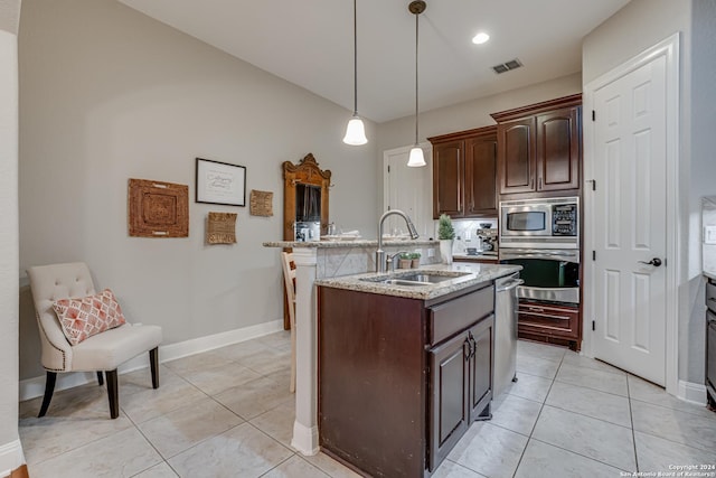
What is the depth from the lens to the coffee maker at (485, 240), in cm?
444.9
